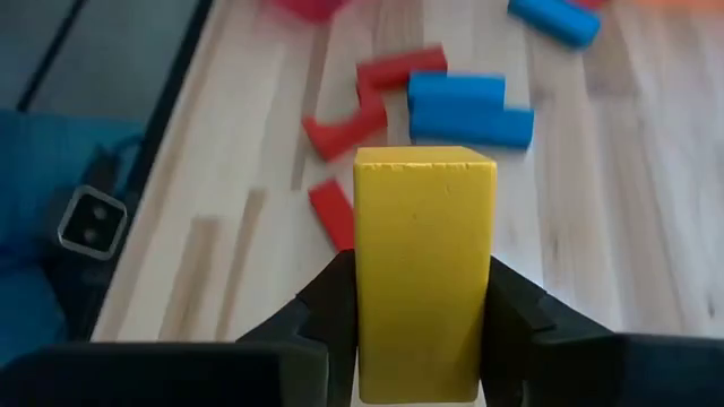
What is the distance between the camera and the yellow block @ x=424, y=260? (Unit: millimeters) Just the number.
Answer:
79
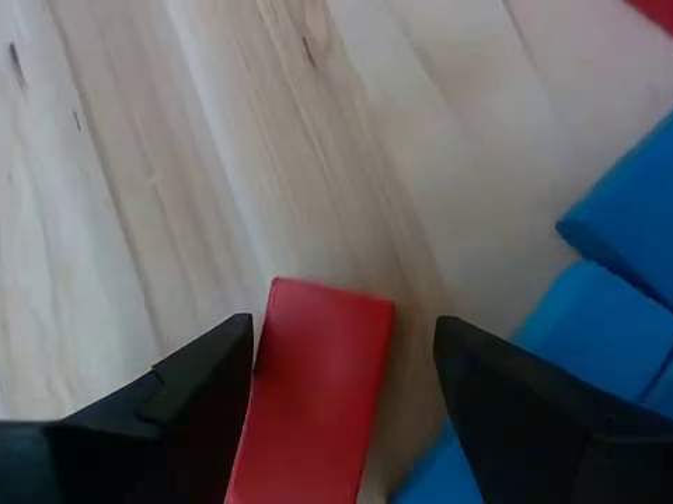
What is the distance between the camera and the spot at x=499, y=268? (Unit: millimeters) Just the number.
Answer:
118
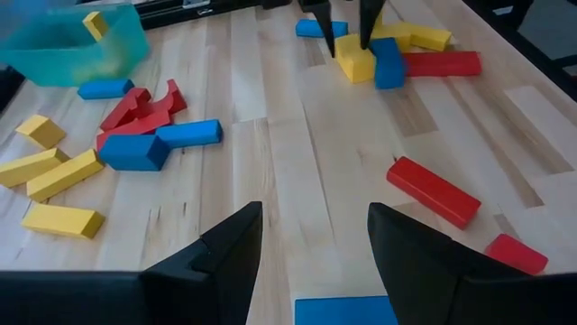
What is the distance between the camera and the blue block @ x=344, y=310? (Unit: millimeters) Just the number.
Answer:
203
